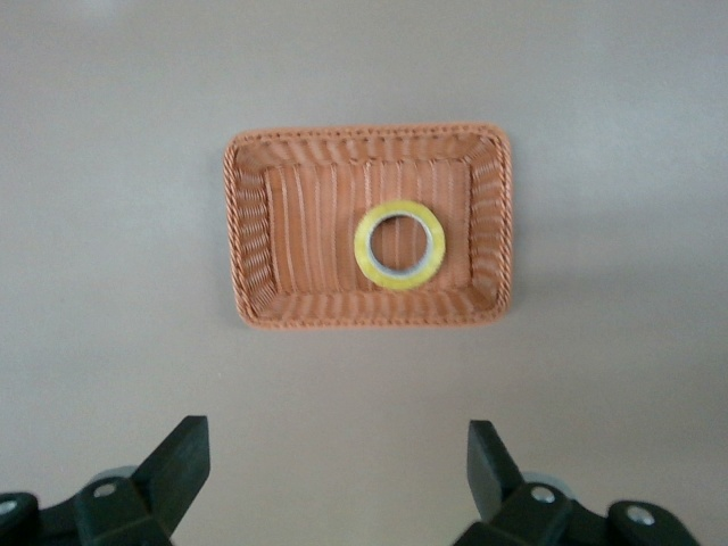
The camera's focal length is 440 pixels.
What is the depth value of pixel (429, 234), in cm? 56.7 centimeters.
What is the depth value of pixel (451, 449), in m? 0.652 meters.
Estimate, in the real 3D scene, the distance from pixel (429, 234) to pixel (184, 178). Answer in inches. 13.4 inches.
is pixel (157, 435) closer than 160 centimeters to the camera Yes.
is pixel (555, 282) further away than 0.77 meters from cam No.
